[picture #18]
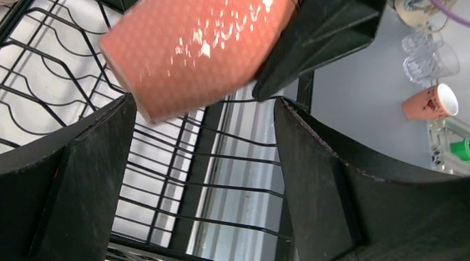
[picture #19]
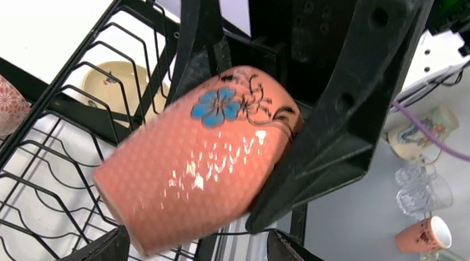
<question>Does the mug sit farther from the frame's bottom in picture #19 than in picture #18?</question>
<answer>No.</answer>
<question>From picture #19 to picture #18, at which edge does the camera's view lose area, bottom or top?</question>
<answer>Top.</answer>
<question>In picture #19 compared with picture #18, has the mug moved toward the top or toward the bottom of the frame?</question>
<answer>Toward the bottom.</answer>
